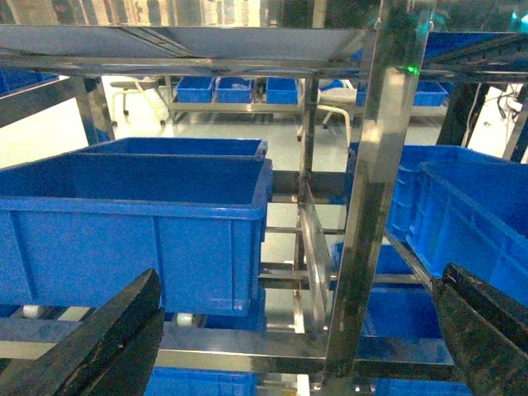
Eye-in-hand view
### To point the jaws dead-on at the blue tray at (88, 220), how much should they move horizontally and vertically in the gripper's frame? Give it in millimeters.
left: 247 mm, down: 172 mm

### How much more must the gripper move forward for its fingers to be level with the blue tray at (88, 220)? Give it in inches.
12 in

